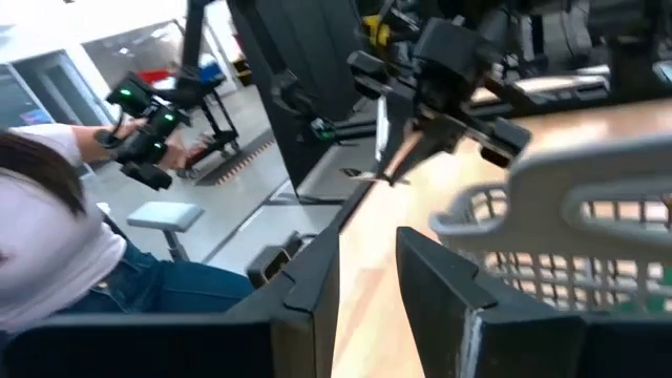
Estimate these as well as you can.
Need depth of the surface at 455,272 from the camera. 2.9 in
Roughly how far is the surface at 210,255 from the surface at 154,281 in the actual scene? 58.6 in
Who's closer to the camera, the surface at 131,60 or the surface at 154,281? the surface at 154,281
